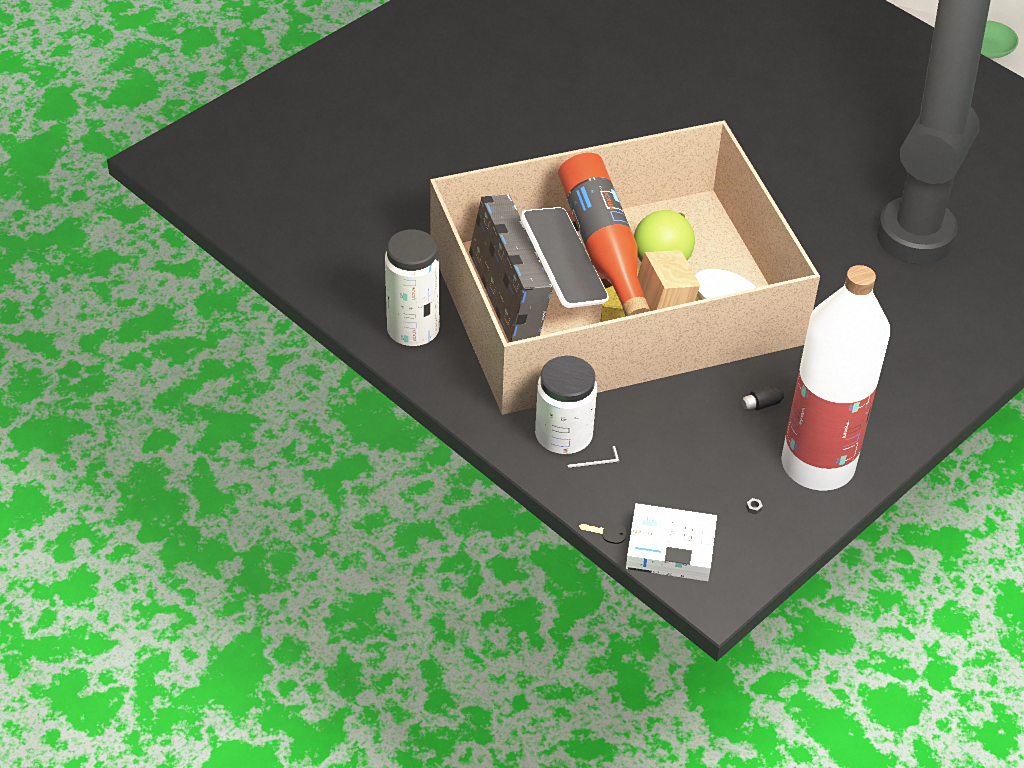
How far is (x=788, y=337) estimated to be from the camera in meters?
2.362

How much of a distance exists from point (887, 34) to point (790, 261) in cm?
61.2

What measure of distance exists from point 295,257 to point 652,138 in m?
0.486

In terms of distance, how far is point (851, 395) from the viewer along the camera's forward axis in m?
2.103

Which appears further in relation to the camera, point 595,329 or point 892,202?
point 892,202

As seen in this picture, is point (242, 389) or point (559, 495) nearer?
point (559, 495)

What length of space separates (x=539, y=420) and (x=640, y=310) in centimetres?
18.6

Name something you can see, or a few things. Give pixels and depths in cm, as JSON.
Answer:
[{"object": "bottle", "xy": [603, 227], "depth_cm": 232.3}, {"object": "jar", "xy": [412, 287], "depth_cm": 227.9}]

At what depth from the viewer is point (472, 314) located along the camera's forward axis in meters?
2.328

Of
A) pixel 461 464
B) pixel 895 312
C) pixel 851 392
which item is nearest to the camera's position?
pixel 851 392

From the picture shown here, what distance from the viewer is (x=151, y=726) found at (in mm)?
3003

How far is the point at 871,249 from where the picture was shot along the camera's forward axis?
250.1 cm

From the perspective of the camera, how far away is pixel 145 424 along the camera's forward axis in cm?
341.8

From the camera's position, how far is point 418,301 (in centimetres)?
229.9

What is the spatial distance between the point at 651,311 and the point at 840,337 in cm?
27.5

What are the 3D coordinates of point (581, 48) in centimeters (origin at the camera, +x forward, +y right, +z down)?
(276.6, 10.1, -48.7)

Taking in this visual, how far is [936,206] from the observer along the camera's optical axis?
243.4 cm

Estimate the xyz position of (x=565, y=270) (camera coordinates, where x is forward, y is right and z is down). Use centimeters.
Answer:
(231.6, 6.5, -13.8)
